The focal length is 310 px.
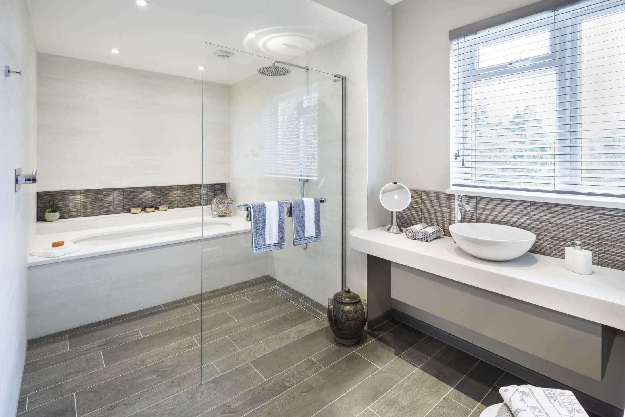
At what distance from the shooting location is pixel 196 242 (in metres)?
3.14

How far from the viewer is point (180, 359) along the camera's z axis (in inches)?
87.0

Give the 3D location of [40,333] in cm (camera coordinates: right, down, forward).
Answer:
(-214, 98, 244)

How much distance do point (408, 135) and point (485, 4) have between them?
3.30ft

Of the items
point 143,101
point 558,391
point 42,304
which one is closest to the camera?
point 558,391

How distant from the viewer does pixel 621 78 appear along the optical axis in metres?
1.67

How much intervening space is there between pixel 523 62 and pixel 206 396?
9.47ft

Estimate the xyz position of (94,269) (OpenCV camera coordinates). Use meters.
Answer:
(-1.86, 0.52, 2.64)

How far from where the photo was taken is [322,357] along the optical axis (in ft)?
7.29

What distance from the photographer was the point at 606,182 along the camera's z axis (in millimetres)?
1759

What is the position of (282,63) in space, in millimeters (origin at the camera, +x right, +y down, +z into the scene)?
(-215, -1053, 2252)

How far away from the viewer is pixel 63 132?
321cm

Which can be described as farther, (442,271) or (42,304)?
(42,304)

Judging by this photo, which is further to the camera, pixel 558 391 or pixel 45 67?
pixel 45 67

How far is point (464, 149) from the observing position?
2.34 m

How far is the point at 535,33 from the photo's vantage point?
1970mm

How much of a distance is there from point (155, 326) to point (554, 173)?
3.19 meters

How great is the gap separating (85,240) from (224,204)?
7.44 ft

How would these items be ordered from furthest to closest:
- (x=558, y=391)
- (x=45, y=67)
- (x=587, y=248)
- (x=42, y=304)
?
(x=45, y=67), (x=42, y=304), (x=587, y=248), (x=558, y=391)

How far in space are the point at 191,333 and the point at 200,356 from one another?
484mm

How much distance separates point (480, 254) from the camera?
1.77 m

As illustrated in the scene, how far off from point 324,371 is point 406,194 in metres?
1.43

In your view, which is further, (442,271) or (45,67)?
(45,67)
